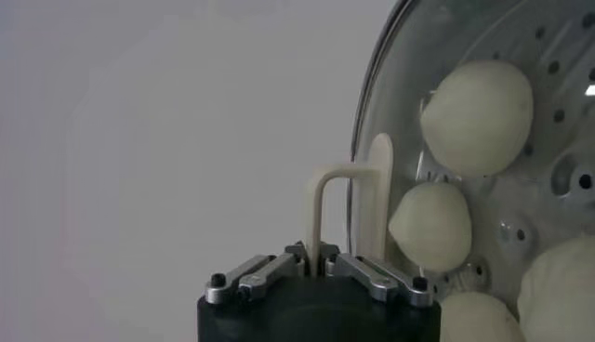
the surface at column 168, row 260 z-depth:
511 millimetres
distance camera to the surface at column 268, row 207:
510 millimetres
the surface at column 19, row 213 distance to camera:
492 millimetres
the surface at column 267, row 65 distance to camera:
465 millimetres
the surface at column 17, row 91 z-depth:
461 millimetres
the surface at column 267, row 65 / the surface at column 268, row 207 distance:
226 millimetres
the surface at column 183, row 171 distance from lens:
484 millimetres
